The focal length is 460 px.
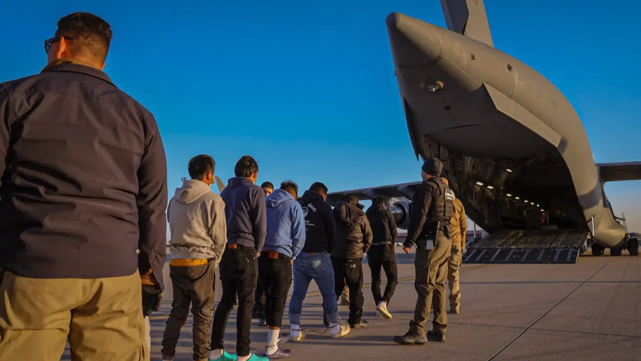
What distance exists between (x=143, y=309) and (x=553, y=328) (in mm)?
4183

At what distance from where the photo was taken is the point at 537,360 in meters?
3.55

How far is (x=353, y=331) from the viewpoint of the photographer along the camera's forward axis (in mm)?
4949

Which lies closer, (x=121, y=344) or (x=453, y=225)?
(x=121, y=344)

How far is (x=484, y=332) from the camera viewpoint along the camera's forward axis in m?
4.59

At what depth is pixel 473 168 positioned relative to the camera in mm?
14719

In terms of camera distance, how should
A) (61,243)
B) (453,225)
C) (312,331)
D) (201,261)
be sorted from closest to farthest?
(61,243) < (201,261) < (312,331) < (453,225)

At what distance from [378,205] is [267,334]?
8.65 feet

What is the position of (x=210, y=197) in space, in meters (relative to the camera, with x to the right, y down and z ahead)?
(-0.87, 0.14, 3.67)

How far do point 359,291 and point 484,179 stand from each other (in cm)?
1144

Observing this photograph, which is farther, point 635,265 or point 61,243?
point 635,265

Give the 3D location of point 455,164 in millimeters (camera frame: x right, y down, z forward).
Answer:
(4086, -476, 13961)

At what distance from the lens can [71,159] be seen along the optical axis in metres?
1.61

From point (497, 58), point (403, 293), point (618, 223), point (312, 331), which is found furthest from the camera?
point (618, 223)

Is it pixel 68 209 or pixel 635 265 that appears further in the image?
pixel 635 265

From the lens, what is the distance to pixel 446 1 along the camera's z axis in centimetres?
1182

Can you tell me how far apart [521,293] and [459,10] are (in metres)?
7.21

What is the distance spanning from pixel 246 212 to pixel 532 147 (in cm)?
1139

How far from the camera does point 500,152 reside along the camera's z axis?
13.8 metres

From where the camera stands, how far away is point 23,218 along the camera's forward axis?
153 cm

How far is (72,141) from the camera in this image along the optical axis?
64.0 inches

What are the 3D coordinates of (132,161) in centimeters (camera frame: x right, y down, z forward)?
(-73, -7, 180)

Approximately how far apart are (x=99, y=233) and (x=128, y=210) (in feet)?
0.52
